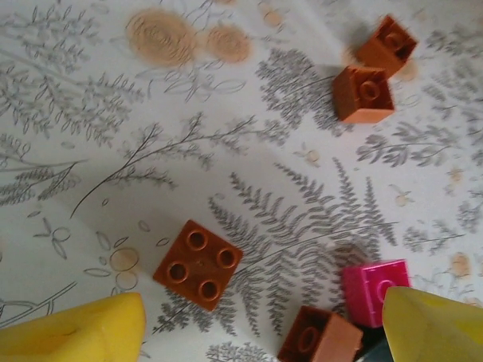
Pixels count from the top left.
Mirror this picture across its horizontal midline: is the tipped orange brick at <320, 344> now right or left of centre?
right
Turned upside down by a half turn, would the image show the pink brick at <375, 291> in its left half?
yes
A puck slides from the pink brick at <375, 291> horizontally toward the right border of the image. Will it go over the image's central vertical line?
no
